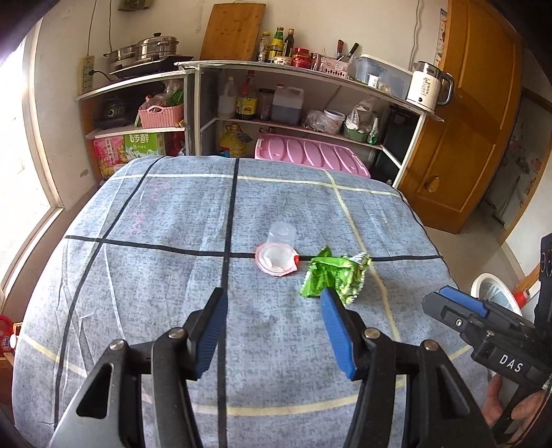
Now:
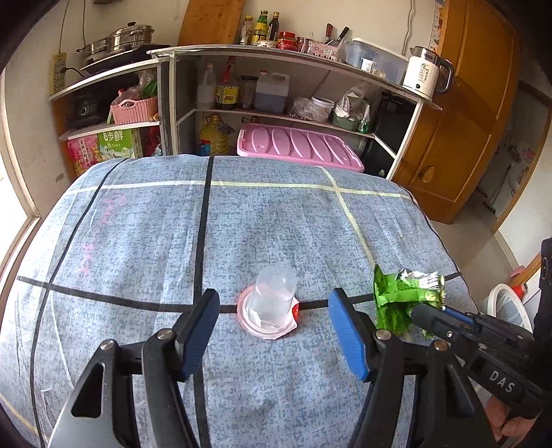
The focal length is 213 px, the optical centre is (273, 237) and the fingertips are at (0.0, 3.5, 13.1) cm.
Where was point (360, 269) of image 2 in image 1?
[347, 240]
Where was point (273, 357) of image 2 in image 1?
[278, 287]
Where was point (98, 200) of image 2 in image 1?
[144, 184]
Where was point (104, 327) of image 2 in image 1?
[154, 264]
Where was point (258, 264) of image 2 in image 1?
[271, 230]
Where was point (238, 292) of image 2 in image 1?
[256, 246]
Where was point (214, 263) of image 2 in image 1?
[240, 228]
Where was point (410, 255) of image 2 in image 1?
[392, 236]
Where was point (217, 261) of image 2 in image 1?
[242, 226]
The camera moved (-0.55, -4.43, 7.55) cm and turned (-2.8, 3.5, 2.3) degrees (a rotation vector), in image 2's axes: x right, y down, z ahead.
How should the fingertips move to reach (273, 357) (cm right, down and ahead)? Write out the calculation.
In image 1: (278, 287)
Lens distortion: too large to triangulate
Estimated depth ≈ 13.0 cm
Right of the camera ≈ 0.0 cm
Down from the camera ≈ 8.3 cm
Offset = (right, down, depth) - fingertips = (0.0, 8.3, 13.0) - (0.0, 3.5, 13.1) = (0.0, 4.8, -0.1) cm
Between the fingers? no
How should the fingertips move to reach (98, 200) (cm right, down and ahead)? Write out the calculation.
In image 1: (144, 184)
Lens distortion: too large to triangulate
Estimated depth ≈ 20.1 cm
Right of the camera ≈ -22.4 cm
Down from the camera ≈ -4.7 cm
Offset = (right, down, depth) - fingertips = (-22.4, -4.7, 20.1) - (0.0, 3.5, 13.1) = (-22.4, -8.2, 7.0) cm
Between the fingers? no
